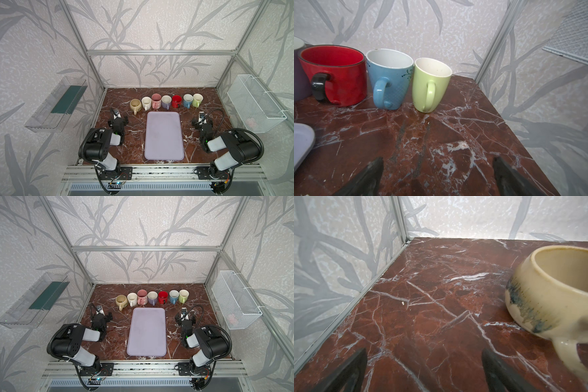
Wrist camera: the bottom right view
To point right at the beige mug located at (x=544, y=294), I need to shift 12.3 centimeters to the right and 3.2 centimeters up.
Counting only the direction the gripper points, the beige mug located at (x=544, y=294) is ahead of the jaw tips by 3.8 centimeters.
